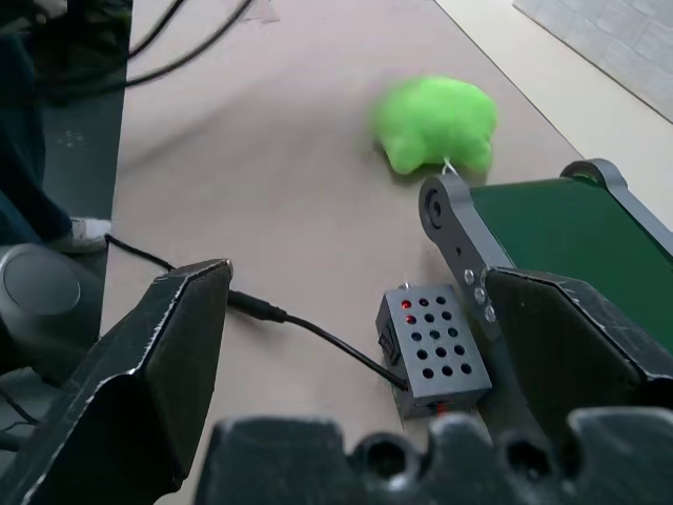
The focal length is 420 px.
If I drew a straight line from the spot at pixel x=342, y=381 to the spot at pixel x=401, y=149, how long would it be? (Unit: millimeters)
167 millimeters
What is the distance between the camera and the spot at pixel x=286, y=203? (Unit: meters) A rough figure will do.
0.28 meters
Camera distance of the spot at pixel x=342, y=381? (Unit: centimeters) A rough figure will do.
21 centimeters
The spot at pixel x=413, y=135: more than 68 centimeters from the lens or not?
no
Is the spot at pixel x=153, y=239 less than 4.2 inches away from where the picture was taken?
no
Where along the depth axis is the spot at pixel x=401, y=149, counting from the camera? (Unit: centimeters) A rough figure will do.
29 centimeters
